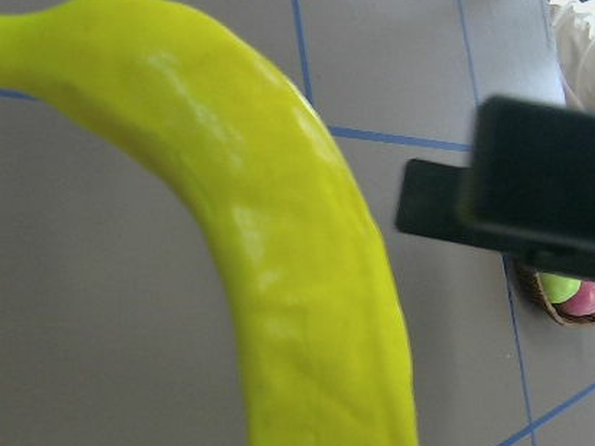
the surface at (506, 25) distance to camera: 1.13 metres
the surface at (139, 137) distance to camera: 0.14 metres
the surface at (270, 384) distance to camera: 0.13 metres
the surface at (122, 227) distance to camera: 0.48 metres
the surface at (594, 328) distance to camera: 1.22 metres
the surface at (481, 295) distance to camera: 0.90 metres
